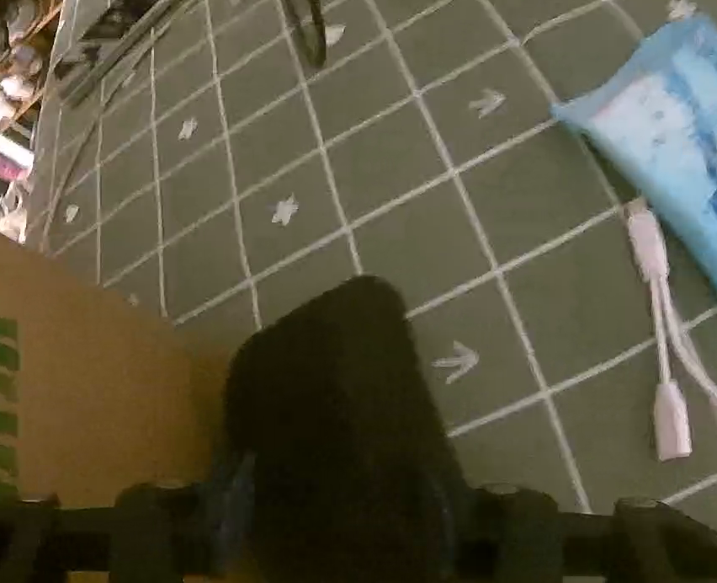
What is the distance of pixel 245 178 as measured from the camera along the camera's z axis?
30.4 cm

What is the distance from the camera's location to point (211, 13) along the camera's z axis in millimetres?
387

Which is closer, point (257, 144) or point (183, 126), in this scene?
point (257, 144)

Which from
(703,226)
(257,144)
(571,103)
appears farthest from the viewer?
(257,144)

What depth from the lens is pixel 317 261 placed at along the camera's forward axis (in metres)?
0.264

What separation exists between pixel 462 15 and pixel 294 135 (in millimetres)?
100

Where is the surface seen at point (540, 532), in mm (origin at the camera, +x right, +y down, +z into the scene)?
(26, 34, 82)

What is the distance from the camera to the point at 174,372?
209 mm

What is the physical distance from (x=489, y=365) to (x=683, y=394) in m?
0.067

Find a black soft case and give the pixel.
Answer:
[347, 424]

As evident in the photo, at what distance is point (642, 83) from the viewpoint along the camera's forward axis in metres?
0.205

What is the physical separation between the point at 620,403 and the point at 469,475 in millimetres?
55

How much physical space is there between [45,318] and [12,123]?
2.104 metres

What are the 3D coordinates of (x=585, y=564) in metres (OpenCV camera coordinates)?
(0.035, 0.042, 0.086)

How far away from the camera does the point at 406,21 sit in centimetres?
29.4

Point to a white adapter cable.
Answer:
[671, 423]

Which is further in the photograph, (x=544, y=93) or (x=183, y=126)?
(x=183, y=126)

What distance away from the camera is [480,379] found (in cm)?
21.2

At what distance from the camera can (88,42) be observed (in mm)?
455
